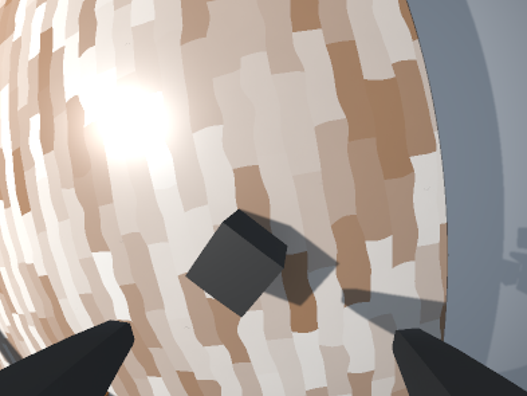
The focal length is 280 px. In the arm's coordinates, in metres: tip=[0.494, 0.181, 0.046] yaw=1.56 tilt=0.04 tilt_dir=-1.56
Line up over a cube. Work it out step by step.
Cube: at (239, 262)
Where the gripper would land: (274, 268)
Error right in the picture ≈ -0.018 m
Error up in the picture ≈ 0.003 m
Picture right, in the arm's axes = (cos(yaw), sin(yaw)) = (cos(1.56), sin(1.56)) = (0.011, 1.000)
Picture up, in the arm's axes = (-sin(yaw), cos(yaw)) = (-1.000, 0.011)
Move = error right * picture right + error up * picture up = -0.018 * (0.011, 1.000) + 0.003 * (-1.000, 0.011) = (-0.003, -0.018) m
Target = tip + move = (0.494, 0.181) + (-0.003, -0.018) = (0.491, 0.163) m
Length of the move = sqrt((-0.003)^2 + (-0.018)^2) = 0.018 m
Lined up already (within 0.02 m)? 0.018 < 0.02, so yes
